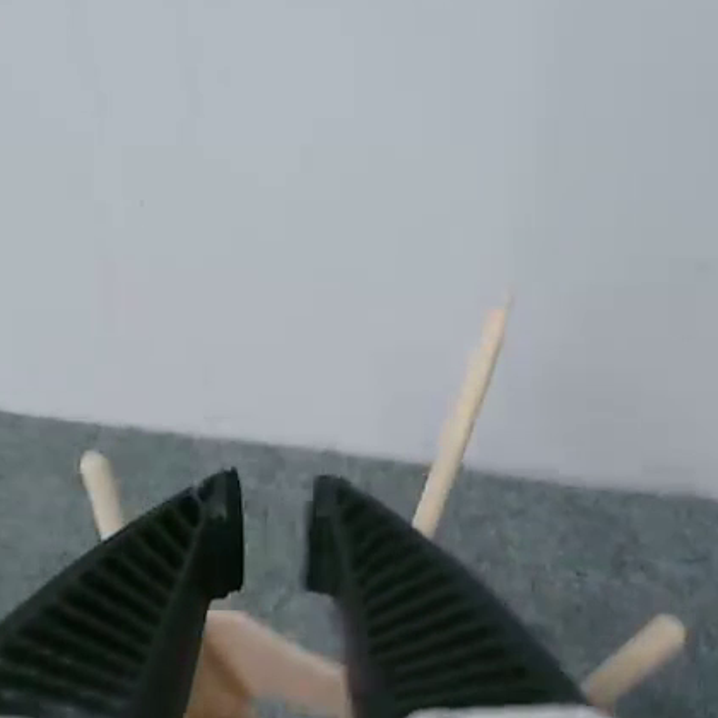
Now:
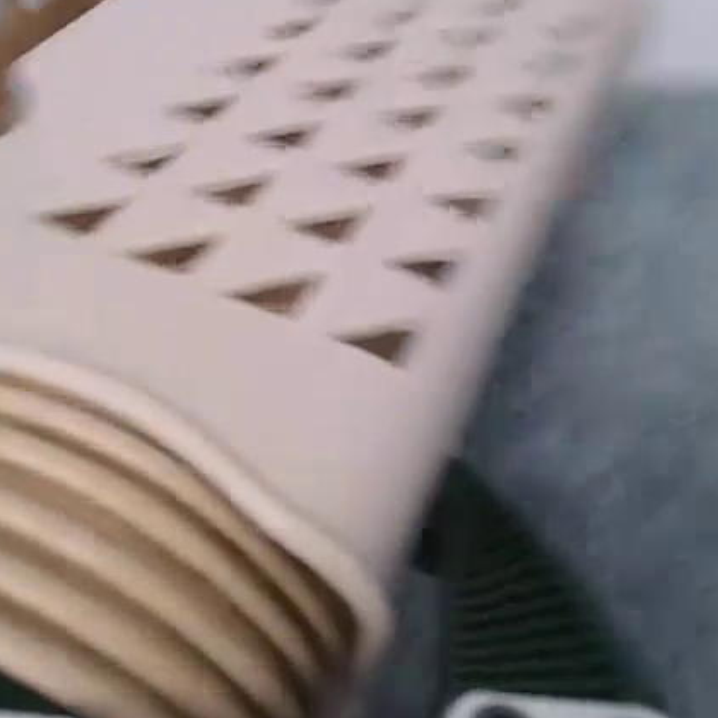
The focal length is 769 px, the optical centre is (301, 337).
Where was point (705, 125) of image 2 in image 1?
[617, 491]
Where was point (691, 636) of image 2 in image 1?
out of view
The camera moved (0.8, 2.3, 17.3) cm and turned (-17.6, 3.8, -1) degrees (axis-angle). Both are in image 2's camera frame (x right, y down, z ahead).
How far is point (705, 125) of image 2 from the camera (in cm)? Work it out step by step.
In image 1: (617, 491)
Lens distortion: small
With the camera's turn undone = (617, 491) rotated by (17.6, -3.8, 1) degrees = (554, 256)
Parallax in x = 554 - 705 = -151 px
Pixels from centre = 554 - 301 = 253 px
Depth = (focal length * move right - pixels from centre * move ahead) / parallax = (769 * 0.8 - 253 * 17.3) / (-151) = (615.2 - 4376.9) / (-151) = -3761.7 / (-151) = 24.9 cm
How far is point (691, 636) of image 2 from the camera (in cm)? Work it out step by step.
In image 1: out of view, so can't triangulate
Depth by eye: about 16.0 cm
